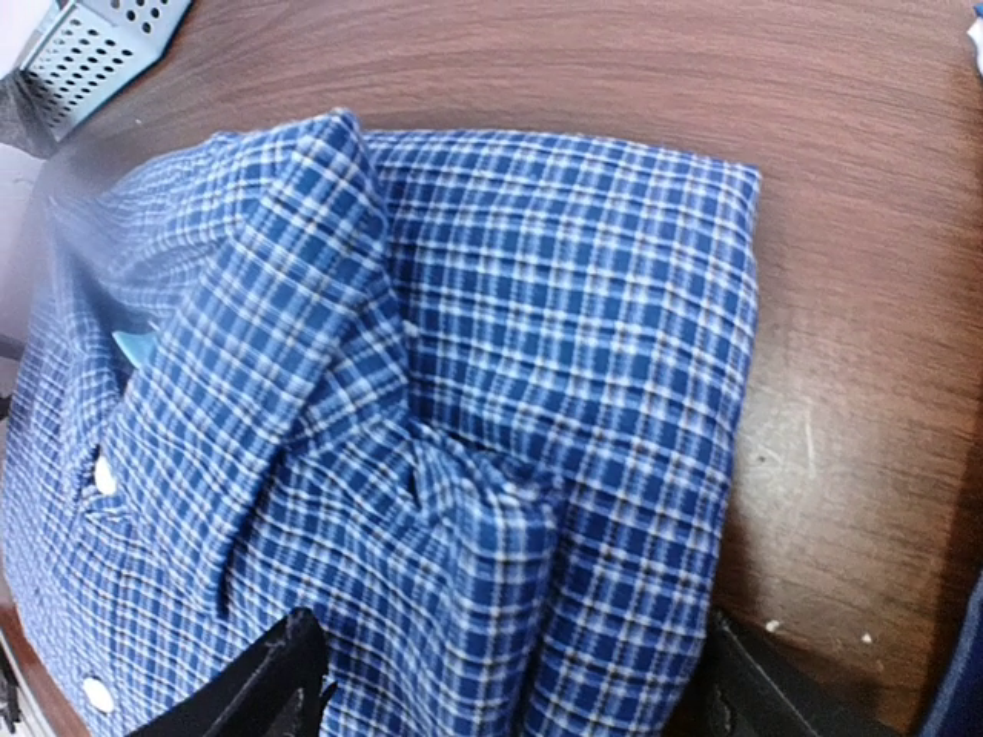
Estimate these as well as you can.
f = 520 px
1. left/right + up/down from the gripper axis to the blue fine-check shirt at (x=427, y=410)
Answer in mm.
The gripper should go 15 mm to the left and 40 mm up.
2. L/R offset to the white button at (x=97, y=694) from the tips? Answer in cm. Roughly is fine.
Roughly 13 cm to the left.
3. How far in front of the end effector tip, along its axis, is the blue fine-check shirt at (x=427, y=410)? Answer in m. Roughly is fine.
0.02 m along the approach axis.
